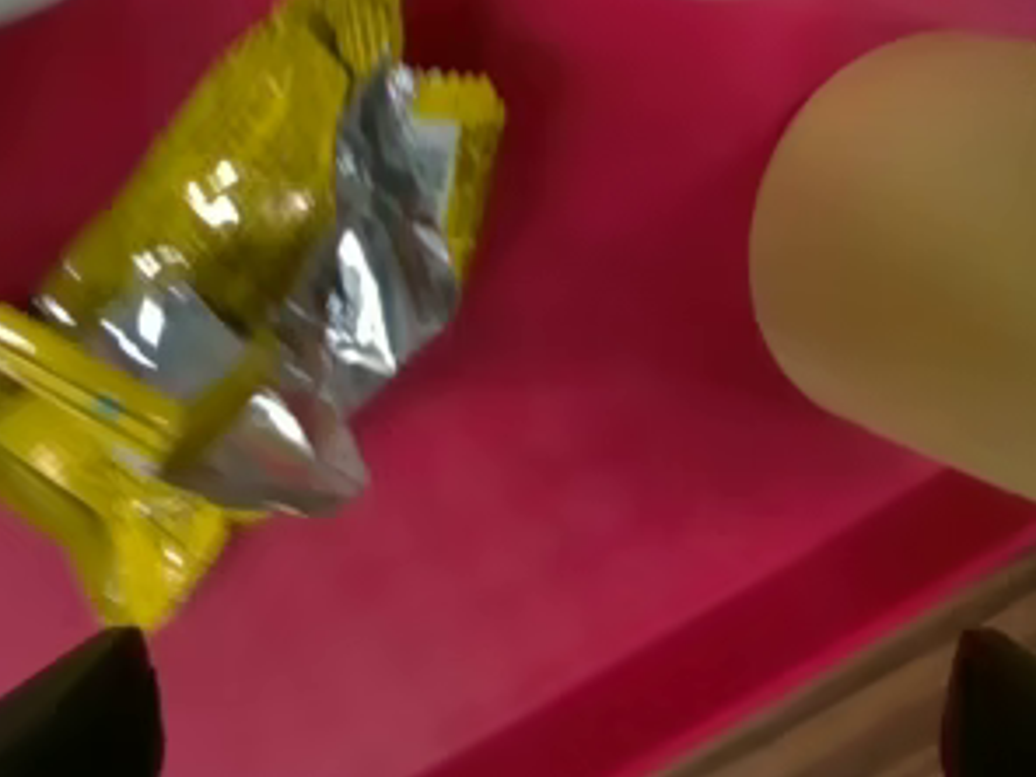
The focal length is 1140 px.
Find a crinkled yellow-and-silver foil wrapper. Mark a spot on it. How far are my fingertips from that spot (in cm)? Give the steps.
Where the fingertips would meet: pixel (550, 685), depth: about 9.5 cm
Crinkled yellow-and-silver foil wrapper: pixel (215, 397), depth: about 14.2 cm
Ahead = object depth - fingertip depth = 14.2 - 9.5 = 4.7 cm
Right of the fingertips: about -4.2 cm
Down from the fingertips: about -2.0 cm
Distance = sqrt(ahead^2 + right^2 + down^2) = sqrt(4.7^2 + (-4.2)^2 + (-2.0)^2) = 6.6 cm
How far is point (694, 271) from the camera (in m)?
0.204
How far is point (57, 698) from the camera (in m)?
0.078
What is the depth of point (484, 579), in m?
0.210
